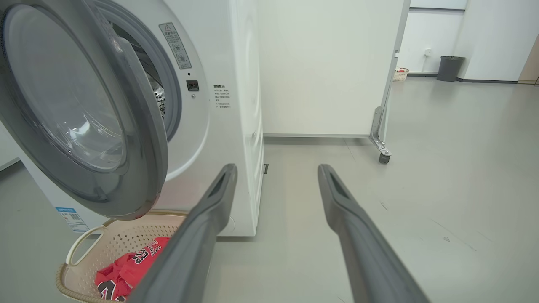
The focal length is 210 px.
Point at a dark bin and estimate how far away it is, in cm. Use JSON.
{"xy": [449, 68], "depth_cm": 247.0}
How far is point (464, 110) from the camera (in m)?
1.560
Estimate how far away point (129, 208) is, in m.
0.371
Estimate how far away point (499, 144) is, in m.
1.083
